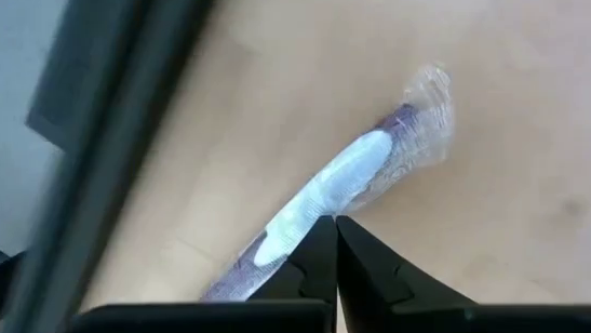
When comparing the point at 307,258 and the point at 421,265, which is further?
the point at 421,265

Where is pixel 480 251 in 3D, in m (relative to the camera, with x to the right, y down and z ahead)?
(0.061, 0.028, 0.115)

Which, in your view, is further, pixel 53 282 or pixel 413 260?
pixel 53 282

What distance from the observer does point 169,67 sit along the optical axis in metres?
0.11

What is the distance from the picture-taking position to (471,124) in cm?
10.2

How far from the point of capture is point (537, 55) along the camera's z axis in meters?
0.09

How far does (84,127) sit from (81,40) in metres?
0.03

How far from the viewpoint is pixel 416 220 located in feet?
0.38

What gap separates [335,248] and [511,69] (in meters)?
0.07

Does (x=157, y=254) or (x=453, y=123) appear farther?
(x=157, y=254)

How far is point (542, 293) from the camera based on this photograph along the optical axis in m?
0.12

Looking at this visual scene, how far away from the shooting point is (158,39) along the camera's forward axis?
101mm

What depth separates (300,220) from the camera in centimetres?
12.0

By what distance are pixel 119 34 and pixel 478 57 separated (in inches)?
4.11

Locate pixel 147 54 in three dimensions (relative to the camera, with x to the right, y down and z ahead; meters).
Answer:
(-0.044, -0.033, 0.104)

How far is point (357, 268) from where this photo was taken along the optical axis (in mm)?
77

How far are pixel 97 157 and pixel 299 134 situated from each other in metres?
0.07

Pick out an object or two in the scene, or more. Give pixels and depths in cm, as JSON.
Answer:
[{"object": "wrapped toothbrush", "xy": [341, 180], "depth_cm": 11.2}]
